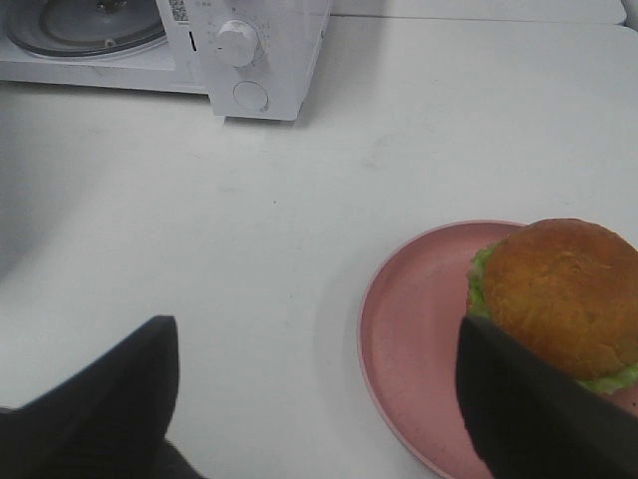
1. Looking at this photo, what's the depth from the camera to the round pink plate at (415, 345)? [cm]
Maybe 37cm.
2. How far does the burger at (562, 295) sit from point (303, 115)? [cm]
Estimated: 36cm.
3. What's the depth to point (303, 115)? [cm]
I'd say 56cm.
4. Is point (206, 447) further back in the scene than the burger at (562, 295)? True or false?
true
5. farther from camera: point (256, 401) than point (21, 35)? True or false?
false
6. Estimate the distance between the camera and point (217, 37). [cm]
44cm or so.
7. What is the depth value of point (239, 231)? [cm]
Maybe 45cm.
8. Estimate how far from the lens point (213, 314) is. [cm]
40cm, roughly.
